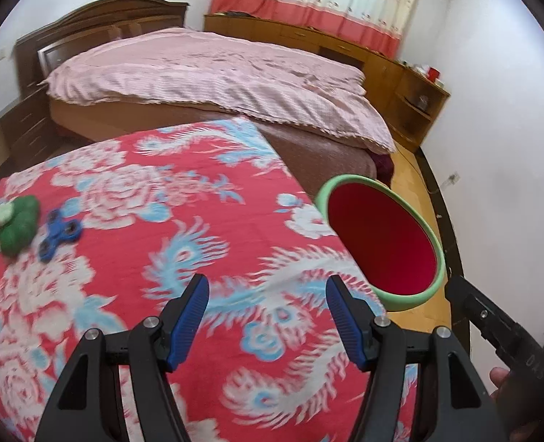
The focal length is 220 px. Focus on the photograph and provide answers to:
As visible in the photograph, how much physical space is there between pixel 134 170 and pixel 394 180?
163.3cm

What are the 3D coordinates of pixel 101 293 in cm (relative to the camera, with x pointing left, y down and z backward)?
(15.8, 6.8, -15.3)

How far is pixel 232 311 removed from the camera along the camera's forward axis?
178 millimetres

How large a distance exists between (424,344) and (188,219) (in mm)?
228

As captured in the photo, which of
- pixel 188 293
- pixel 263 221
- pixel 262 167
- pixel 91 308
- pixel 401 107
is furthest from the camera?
pixel 401 107

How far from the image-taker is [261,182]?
0.287 metres

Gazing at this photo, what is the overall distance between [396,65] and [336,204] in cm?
255.6

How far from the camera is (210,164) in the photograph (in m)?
0.290

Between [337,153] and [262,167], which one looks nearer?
[262,167]

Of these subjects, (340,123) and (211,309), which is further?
(340,123)

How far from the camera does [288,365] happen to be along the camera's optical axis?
0.156 metres

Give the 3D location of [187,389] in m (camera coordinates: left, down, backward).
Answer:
(0.065, 0.131, -0.127)

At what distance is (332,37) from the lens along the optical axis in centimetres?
194.3

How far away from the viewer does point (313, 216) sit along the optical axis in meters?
0.267

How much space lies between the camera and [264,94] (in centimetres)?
62.9

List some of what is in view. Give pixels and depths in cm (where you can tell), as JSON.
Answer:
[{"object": "blue fidget spinner", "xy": [59, 232]}, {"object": "bed", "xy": [215, 79], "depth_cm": 64.7}, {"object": "red floral cloth", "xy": [185, 234], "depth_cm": 21.5}]

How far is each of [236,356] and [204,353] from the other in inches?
1.03

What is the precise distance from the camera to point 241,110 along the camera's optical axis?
0.614 meters
